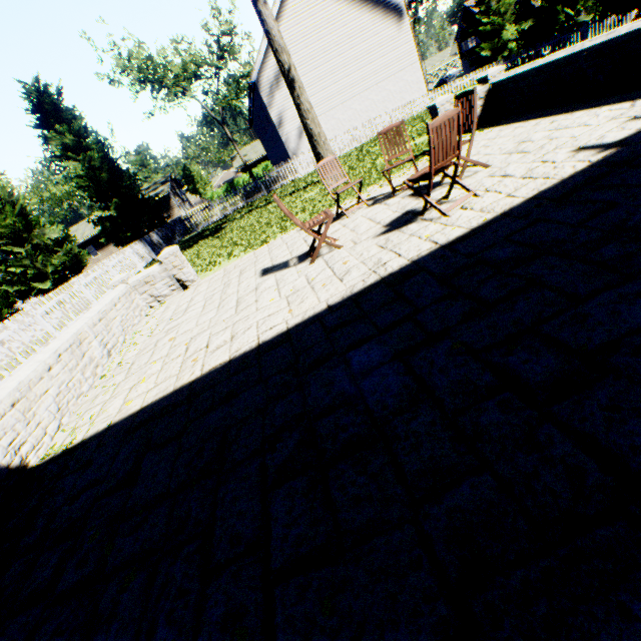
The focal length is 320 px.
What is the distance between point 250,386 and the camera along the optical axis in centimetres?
302

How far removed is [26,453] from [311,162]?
2225 cm

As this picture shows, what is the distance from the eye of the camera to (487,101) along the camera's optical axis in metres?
7.59

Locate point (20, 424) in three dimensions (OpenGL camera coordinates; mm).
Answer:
(-3574, -1235, -3818)

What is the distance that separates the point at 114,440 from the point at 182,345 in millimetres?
1694

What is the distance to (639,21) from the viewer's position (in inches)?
182

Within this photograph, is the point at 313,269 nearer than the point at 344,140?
Yes

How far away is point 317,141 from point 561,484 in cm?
1385

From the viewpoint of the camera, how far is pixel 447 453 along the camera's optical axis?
5.40ft

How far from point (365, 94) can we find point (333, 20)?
422cm

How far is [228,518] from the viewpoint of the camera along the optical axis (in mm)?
1927

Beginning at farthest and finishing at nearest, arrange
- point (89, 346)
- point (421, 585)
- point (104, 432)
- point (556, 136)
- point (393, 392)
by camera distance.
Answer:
point (89, 346)
point (556, 136)
point (104, 432)
point (393, 392)
point (421, 585)

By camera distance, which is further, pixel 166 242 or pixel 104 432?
pixel 166 242

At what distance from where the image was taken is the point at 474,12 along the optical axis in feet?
190

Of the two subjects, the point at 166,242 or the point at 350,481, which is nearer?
the point at 350,481

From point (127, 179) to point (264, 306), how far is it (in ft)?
84.4

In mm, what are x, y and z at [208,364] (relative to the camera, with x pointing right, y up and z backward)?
(-1337, -522, -3838)

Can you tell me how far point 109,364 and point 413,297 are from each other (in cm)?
548

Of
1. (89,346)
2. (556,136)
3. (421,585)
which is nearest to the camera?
(421,585)

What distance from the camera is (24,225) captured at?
22141mm

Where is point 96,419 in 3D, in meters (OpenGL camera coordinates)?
(-2.80, -1.24, -4.02)

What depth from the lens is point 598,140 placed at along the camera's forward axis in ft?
13.1

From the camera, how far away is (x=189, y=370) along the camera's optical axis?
395 cm
